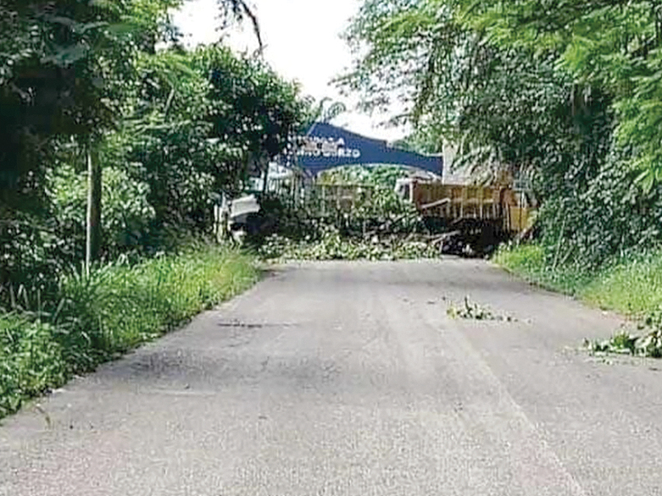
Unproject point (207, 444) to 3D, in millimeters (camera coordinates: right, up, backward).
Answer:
(-686, -1093, -6976)

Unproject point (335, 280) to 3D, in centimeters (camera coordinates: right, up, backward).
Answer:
(8, -60, -2290)

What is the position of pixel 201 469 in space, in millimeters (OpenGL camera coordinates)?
(-655, -1121, -6361)

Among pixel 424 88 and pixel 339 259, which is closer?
pixel 424 88

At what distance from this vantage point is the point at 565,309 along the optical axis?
1742cm

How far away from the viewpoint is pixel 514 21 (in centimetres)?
1242

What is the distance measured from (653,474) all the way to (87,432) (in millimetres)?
3185

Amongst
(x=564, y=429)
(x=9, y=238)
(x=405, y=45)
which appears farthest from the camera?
(x=405, y=45)

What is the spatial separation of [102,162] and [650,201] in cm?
947

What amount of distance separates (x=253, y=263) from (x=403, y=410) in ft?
56.0

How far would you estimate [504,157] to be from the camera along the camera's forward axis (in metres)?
26.3

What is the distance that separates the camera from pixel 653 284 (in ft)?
56.4

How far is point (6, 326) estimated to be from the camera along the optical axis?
29.8ft

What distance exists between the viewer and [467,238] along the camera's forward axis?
121 ft

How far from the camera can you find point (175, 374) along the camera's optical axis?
971 cm

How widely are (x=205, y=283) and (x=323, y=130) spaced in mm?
47195

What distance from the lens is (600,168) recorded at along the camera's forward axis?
22.0 m

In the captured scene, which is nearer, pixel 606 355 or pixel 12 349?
pixel 12 349

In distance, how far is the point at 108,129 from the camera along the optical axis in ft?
39.1

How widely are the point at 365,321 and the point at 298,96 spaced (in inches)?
600

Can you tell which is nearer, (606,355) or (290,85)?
(606,355)

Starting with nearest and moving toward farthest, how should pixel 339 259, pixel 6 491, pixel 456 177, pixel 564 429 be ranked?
pixel 6 491, pixel 564 429, pixel 339 259, pixel 456 177

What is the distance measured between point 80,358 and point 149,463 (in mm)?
3397
